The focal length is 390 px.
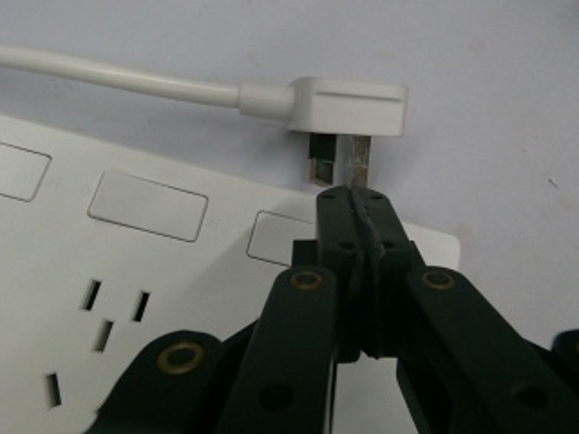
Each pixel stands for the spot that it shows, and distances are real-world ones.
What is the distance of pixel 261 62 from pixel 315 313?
0.12m

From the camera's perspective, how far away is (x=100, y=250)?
109 millimetres

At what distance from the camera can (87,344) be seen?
0.10 meters

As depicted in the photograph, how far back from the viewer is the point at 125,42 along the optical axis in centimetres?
15.3

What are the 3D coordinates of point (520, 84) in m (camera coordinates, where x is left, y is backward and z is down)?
(-0.103, -0.166, -0.059)

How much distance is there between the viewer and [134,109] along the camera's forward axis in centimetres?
14.6

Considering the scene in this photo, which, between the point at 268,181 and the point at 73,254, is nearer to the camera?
the point at 73,254

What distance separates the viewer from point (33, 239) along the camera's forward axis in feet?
0.35

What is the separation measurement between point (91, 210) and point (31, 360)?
0.04m

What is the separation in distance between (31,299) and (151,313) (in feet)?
0.10

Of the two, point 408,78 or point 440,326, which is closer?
point 440,326

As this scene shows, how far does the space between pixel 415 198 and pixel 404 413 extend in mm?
76

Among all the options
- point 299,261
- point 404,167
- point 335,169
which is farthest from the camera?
point 404,167

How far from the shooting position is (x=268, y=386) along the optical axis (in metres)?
0.05

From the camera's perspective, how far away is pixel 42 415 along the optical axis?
9.8 centimetres

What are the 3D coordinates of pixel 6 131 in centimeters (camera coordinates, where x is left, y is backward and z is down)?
(7.8, -11.5, -2.4)

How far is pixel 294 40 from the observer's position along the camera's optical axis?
6.23 inches

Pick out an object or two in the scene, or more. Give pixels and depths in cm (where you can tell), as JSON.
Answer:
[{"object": "white cable", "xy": [75, 69]}, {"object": "white power strip", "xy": [55, 272], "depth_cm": 10.7}]
